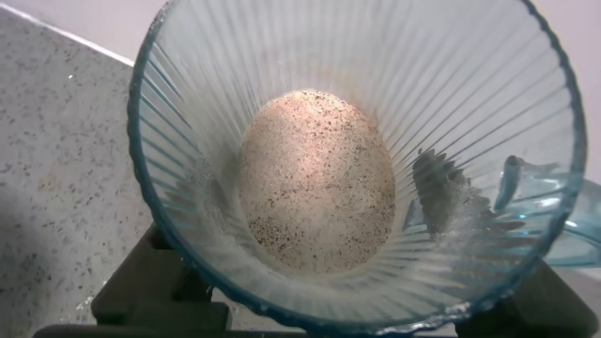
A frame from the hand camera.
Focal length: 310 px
- closer to camera (the spot at pixel column 16, row 236 vs the spot at pixel column 91, row 23): the spot at pixel column 16, row 236
- the spot at pixel column 39, row 204 depth estimate: 225 mm
- the spot at pixel column 83, row 280 distance to camera: 222 mm
- 3D distance between the spot at pixel column 39, row 204 and the spot at pixel column 16, row 236: 25 mm
